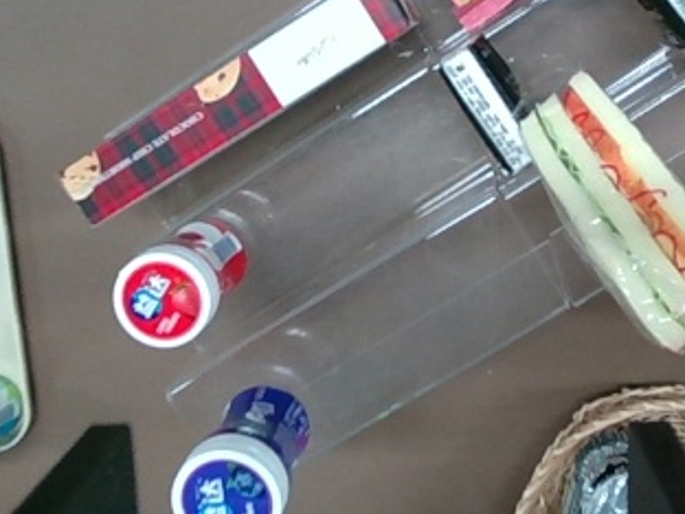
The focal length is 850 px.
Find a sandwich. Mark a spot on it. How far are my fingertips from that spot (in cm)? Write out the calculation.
Where the fingertips would meet: at (389, 430), depth ~ 15.5 cm
Sandwich: at (659, 253), depth ~ 38.0 cm
Forward = object depth - fingertip depth = 38.0 - 15.5 = 22.5 cm
Right of the fingertips ~ 10.7 cm
Down from the fingertips ~ -0.2 cm
Distance = sqrt(forward**2 + right**2 + down**2) = sqrt(22.5**2 + 10.7**2 + (-0.2)**2) = 24.9 cm
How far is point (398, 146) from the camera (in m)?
0.613
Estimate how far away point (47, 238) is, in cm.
63.9
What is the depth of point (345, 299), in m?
0.631
